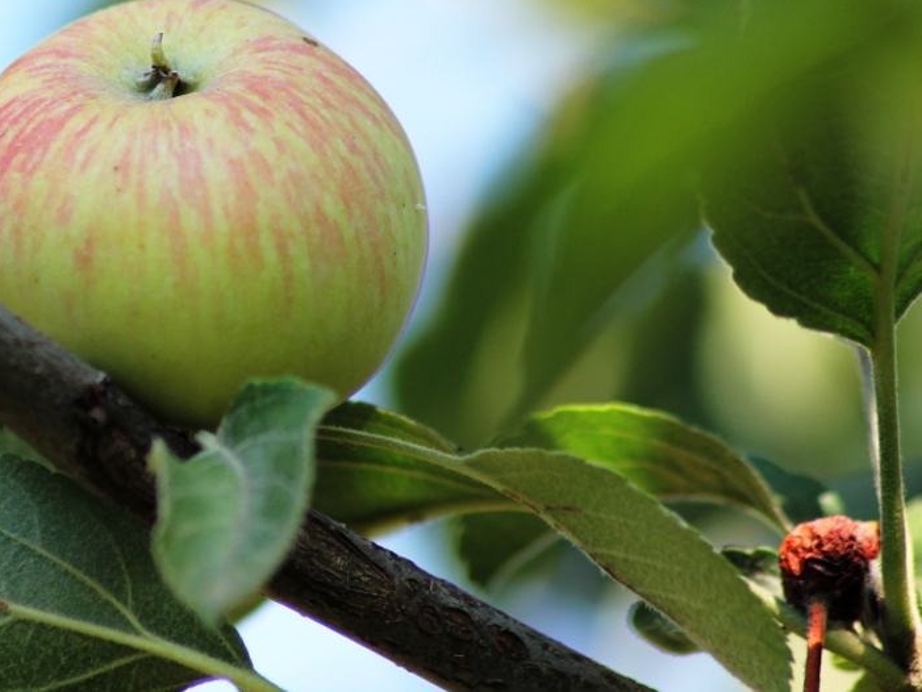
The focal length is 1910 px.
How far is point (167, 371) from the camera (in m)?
0.285
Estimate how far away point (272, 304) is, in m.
0.284
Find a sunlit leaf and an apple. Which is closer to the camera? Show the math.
Sunlit leaf: at (238, 497), depth ≈ 23.3 cm
Apple: at (191, 203), depth ≈ 28.3 cm
Comparison: 23.3 < 28.3
Closer: sunlit leaf
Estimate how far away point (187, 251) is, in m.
0.282
